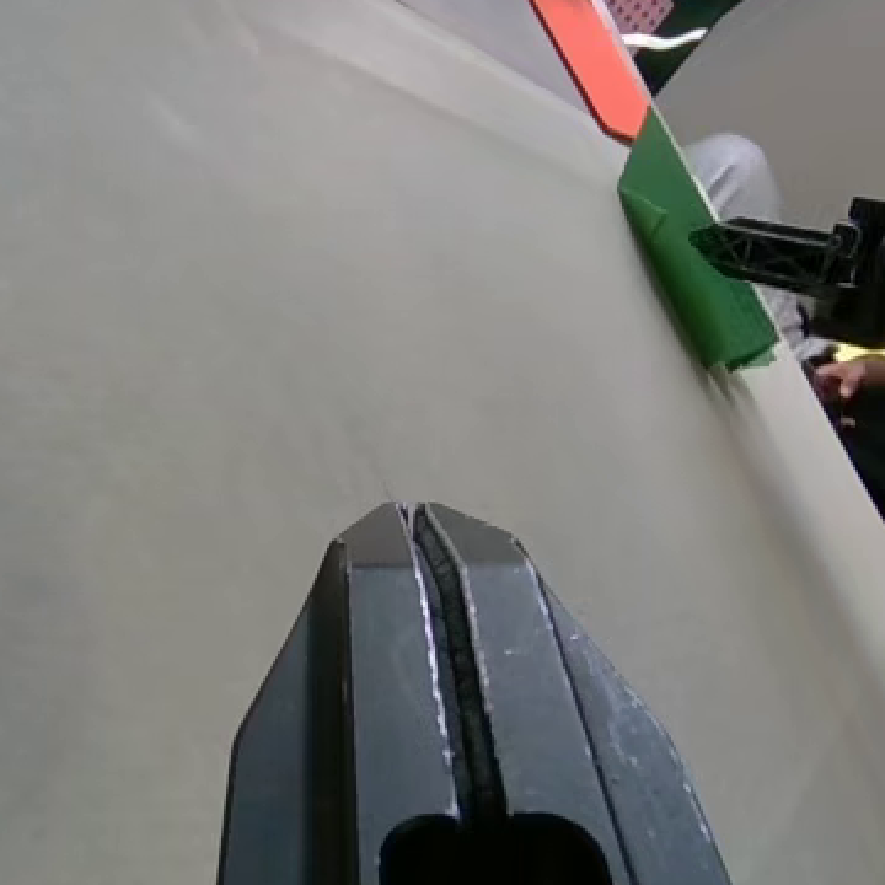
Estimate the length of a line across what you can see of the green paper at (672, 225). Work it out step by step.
True size ≈ 12.5 cm
Edge pixels: (632, 149), (747, 366)
Size in pixels = √((747 - 632)² + (366 - 149)²) = 246 px
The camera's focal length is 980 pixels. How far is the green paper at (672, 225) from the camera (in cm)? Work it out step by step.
Distance from the camera = focal length · true size / size in pixels = 980 · 12.5 / 246 = 49.8 cm
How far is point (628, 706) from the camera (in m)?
0.070
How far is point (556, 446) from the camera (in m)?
0.306
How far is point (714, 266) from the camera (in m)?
0.466
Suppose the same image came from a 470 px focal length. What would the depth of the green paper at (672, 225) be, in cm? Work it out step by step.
Distance from the camera = focal length · true size / size in pixels = 470 · 12.5 / 246 = 23.9 cm
